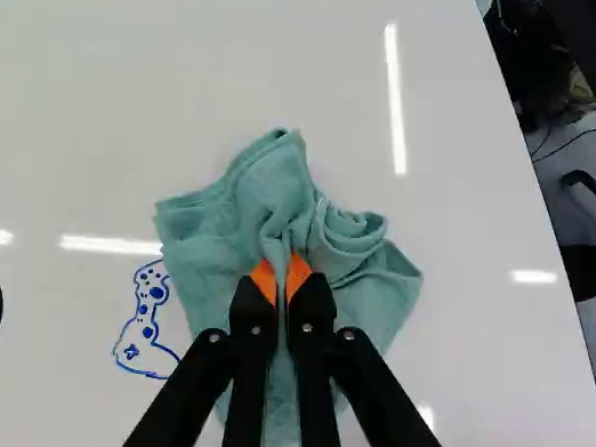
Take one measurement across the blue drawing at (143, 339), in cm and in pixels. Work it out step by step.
True span: about 7.6 cm
Endpoints: (134, 272), (148, 376)
Span in pixels = sqrt((148 - 134)^2 + (376 - 272)^2) = 105 px
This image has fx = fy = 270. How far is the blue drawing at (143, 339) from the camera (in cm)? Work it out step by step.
Distance = focal length * true span / span in pixels = 270 * 7.6 / 105 = 19.5 cm
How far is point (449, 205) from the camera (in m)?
0.249
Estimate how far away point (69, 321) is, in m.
0.201
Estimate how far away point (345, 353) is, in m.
0.116
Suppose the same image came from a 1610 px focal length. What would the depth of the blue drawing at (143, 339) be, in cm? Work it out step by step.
Distance = focal length * true span / span in pixels = 1610 * 7.6 / 105 = 116.5 cm
